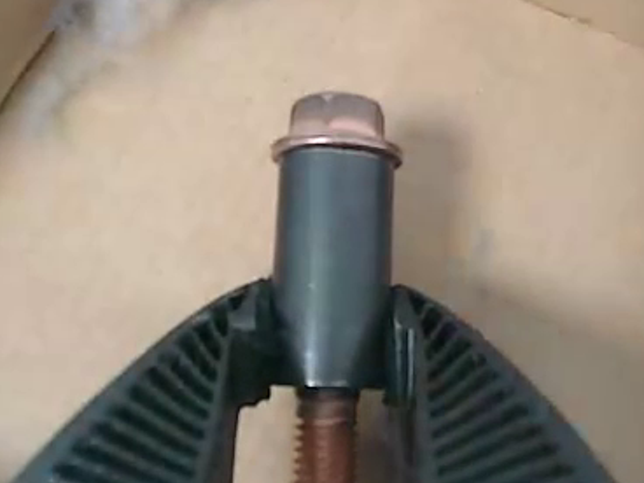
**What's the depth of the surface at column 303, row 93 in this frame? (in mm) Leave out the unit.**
172

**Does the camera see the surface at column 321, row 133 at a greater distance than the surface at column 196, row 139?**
No

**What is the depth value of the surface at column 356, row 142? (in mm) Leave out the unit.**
123

